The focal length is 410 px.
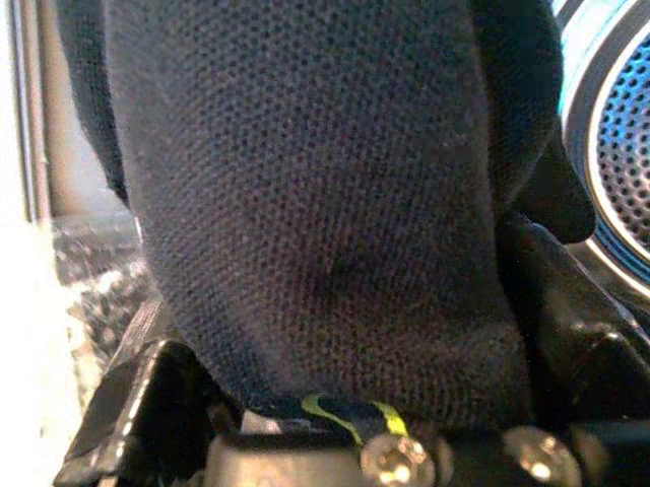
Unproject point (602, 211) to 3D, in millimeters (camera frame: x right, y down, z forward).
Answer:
(327, -34, 481)

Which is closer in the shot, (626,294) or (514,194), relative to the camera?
(514,194)

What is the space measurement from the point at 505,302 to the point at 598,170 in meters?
0.517

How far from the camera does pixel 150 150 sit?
2.18 inches

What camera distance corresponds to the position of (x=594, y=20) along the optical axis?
0.429 m

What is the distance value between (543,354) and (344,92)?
0.157ft

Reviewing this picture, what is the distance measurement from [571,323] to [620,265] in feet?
1.671

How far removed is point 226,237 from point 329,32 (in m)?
0.029

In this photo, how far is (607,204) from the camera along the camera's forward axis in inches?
18.82

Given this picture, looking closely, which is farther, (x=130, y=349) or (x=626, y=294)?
(x=626, y=294)

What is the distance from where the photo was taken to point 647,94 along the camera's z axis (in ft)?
1.416

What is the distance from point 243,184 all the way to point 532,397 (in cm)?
5.2

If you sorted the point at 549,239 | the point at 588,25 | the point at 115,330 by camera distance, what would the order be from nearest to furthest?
the point at 549,239
the point at 115,330
the point at 588,25

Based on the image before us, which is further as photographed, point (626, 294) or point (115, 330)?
point (626, 294)

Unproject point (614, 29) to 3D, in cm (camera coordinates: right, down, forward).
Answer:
(30.0, -21.9, 42.5)

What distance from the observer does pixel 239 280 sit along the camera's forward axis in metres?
0.054

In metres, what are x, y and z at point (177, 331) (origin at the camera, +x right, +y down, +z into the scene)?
(-0.022, 0.013, 0.060)

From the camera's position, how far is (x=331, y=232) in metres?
0.052

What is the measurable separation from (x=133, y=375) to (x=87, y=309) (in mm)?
111

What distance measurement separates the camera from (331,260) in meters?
0.053

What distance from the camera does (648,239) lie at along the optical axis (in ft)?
1.498

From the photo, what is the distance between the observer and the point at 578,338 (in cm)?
5.7

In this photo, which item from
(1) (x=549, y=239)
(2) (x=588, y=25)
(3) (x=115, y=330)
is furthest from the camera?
(2) (x=588, y=25)
